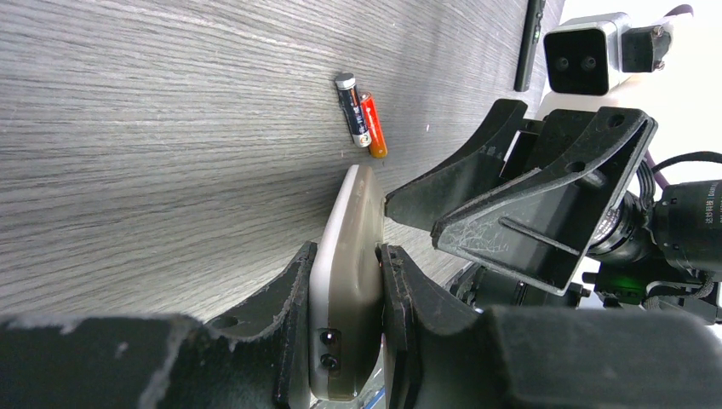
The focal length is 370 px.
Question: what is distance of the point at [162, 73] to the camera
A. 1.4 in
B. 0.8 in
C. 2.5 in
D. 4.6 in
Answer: D. 4.6 in

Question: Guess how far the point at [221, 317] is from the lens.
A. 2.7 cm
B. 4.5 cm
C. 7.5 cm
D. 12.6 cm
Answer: C. 7.5 cm

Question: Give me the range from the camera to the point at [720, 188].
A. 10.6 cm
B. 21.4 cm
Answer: B. 21.4 cm

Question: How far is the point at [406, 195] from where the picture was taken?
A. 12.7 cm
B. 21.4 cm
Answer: B. 21.4 cm

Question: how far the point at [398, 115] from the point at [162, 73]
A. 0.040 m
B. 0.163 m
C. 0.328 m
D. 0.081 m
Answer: B. 0.163 m

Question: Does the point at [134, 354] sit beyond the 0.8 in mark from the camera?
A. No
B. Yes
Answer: B. Yes

